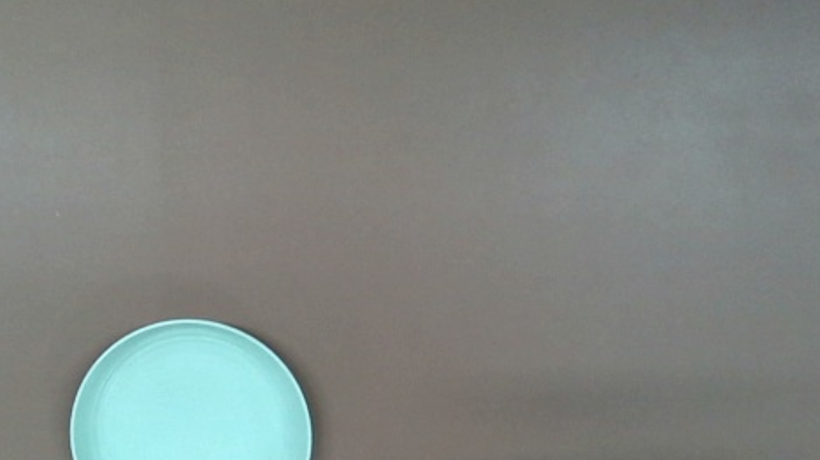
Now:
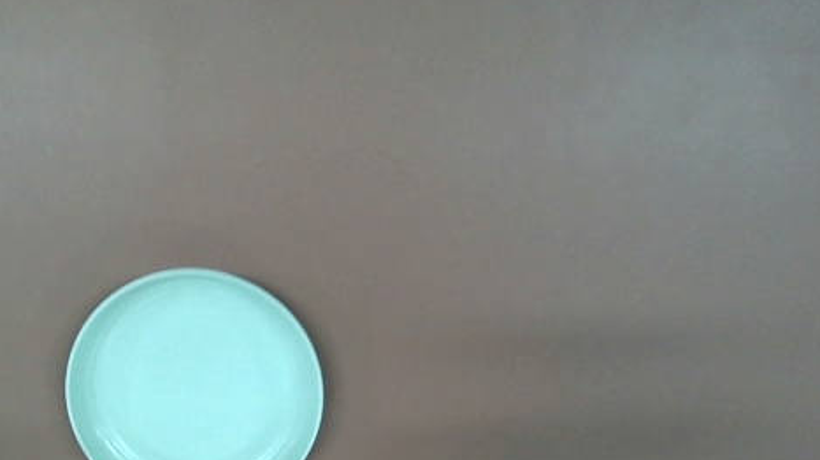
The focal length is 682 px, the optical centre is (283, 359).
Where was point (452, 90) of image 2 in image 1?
[421, 155]
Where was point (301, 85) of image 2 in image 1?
[285, 152]
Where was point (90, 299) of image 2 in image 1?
[93, 349]
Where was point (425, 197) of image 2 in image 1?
[401, 251]
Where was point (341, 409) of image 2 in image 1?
[329, 449]
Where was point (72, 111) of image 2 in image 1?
[78, 179]
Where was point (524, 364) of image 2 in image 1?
[499, 403]
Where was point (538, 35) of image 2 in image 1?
[497, 106]
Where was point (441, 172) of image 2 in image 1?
[415, 228]
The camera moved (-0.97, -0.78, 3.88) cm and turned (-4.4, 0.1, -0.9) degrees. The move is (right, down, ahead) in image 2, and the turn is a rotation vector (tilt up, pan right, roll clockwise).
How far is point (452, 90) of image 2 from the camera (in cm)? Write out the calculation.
Match in image 1: (421, 155)
Lens distortion: small
With the camera's turn undone = (421, 155) rotated by (4.4, -0.1, 0.9) degrees = (427, 99)
Disparity in x = 427 - 452 = -25 px
Pixels from centre = 427 - 283 = 144 px
Depth = (focal length × move right - pixels from centre × move ahead) / disparity = (682 × (-0.97) - 144 × 3.88) / (-25) = (-661.54 - 558.72) / (-25) = -1220.26 / (-25) = 48.8 cm
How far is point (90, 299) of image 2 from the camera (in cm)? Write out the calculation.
Match in image 1: (93, 349)
Lens distortion: small
With the camera's turn undone = (93, 349) rotated by (4.4, -0.1, 0.9) degrees = (91, 293)
Disparity in y = 293 - 299 = -6 px, too small to triangulate
Depth by eye ≈ 53.0 cm
